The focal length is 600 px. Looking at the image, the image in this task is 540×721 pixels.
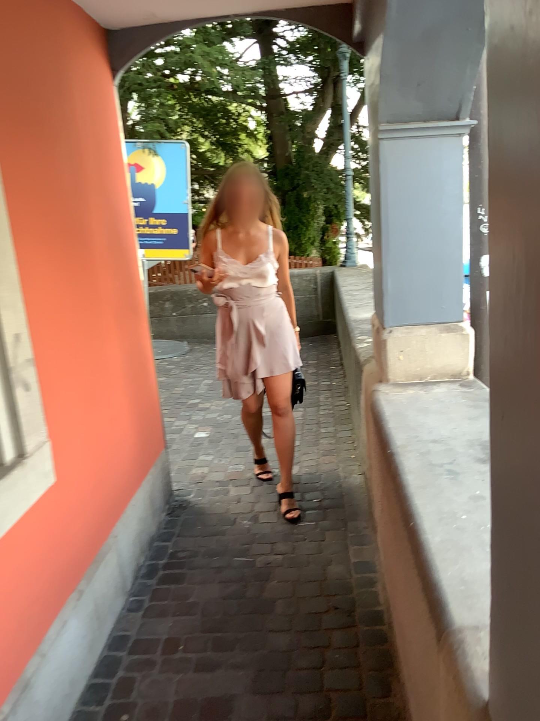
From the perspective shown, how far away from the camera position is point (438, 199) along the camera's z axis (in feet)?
7.24

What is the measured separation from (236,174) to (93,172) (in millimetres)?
606

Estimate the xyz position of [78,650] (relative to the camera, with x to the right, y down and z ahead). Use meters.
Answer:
(-0.60, 0.92, 1.89)

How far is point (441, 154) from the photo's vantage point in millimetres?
2174

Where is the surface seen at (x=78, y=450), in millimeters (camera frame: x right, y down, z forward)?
(-648, 311, 2023)

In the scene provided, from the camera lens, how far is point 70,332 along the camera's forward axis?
2018 millimetres

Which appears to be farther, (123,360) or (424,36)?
(123,360)

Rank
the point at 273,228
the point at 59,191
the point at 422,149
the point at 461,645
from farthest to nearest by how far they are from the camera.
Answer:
the point at 273,228, the point at 422,149, the point at 59,191, the point at 461,645

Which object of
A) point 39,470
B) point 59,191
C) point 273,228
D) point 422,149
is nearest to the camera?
point 39,470

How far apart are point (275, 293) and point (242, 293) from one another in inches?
6.7

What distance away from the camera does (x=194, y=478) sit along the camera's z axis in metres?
3.31

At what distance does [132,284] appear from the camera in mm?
2799

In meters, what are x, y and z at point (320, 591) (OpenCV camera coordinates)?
(0.19, 0.87, 2.24)

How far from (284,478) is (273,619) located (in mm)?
738

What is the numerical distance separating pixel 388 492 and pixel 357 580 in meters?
0.75

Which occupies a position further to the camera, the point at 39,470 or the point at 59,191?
the point at 59,191

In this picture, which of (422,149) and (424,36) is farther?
(422,149)

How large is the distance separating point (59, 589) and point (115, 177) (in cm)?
168

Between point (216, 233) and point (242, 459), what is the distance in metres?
1.42

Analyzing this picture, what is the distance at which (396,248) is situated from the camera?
228cm

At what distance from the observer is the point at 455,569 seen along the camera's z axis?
3.79ft

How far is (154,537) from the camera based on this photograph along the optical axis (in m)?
2.68

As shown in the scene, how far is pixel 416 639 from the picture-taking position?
1290 millimetres
